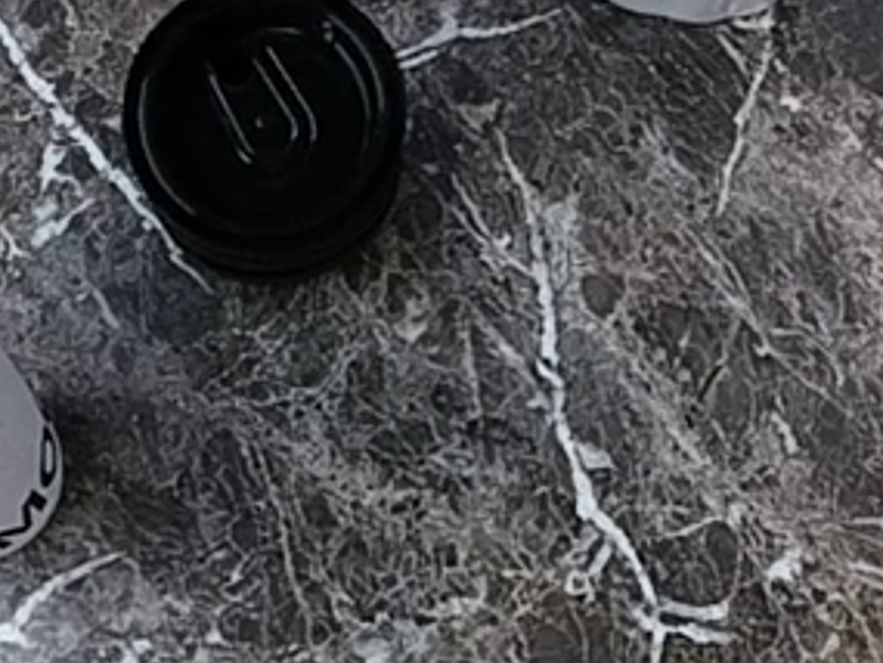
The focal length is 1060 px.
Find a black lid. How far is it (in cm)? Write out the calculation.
Location: (264, 103)
Edge pixels: (130, 157), (404, 106)
Span in the image = sqrt((404 - 130)**2 + (157 - 106)**2) = 279 px
True span ~ 8.8 cm
Depth = focal length * true span / span in the image = 1060 * 8.8 / 279 = 33.4 cm
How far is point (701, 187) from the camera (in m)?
0.39
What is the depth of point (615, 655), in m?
0.33
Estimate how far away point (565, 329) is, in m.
0.37
